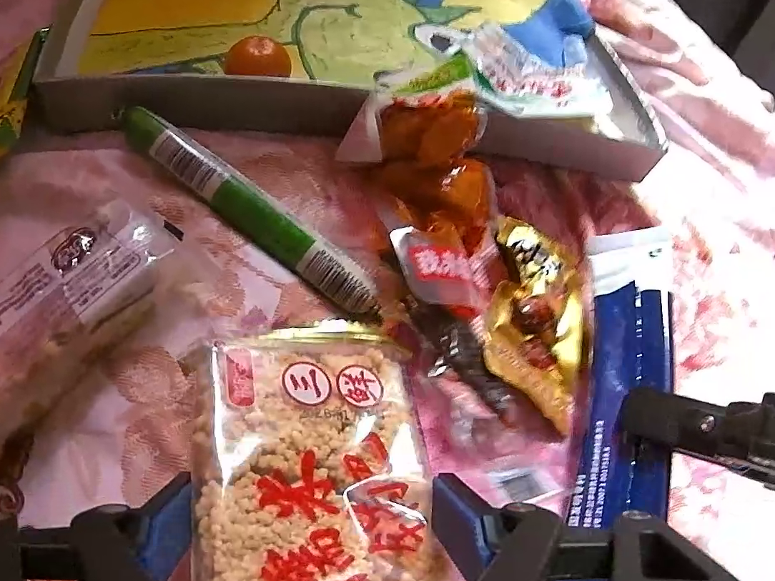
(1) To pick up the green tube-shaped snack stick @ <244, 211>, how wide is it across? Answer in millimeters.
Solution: approx. 19 millimeters
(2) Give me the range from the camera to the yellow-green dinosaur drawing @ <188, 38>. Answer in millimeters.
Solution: approx. 258 millimeters
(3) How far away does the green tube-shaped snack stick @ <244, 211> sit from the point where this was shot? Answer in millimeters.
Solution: approx. 203 millimeters
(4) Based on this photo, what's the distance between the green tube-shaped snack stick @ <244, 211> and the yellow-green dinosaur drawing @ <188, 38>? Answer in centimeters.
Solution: approx. 14.4 centimeters
